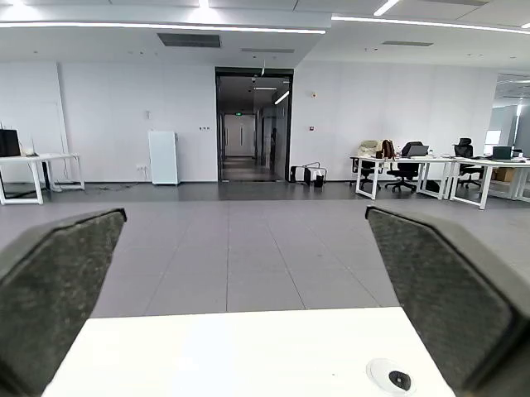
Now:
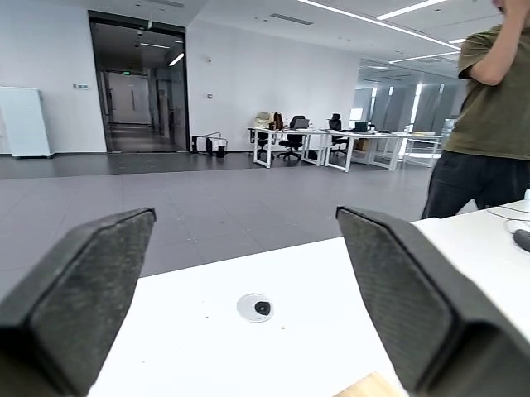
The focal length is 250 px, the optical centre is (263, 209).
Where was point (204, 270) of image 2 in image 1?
[319, 315]
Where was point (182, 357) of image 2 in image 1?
out of view
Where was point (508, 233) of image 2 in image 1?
out of view
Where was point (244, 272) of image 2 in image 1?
[365, 326]
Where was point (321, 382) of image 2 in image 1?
out of view
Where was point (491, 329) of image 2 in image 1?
on the gripper
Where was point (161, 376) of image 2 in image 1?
out of view
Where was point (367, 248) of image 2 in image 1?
on the gripper
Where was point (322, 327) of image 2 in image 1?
out of view
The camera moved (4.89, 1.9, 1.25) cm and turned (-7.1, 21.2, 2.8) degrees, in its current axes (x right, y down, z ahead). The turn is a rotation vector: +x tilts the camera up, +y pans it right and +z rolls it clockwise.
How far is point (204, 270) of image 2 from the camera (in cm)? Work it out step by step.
In image 1: (319, 315)
Lens distortion: small
Without the rotation = (319, 315) rotated by (7.1, -21.2, -2.8) degrees = (229, 278)
Disparity in x = 229 - 204 = 25 px
Pixels from centre = 229 - 263 = -34 px
Depth = (focal length * move right - pixels from centre * move ahead) / disparity = (250 * 4.89 - (-34) * 1.25) / 25 = (1222.5 - (-42.5)) / 25 = 1265 / 25 = 50.6 cm
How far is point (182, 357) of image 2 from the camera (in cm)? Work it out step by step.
In image 1: out of view, so can't triangulate
Depth by eye ≈ 31.1 cm
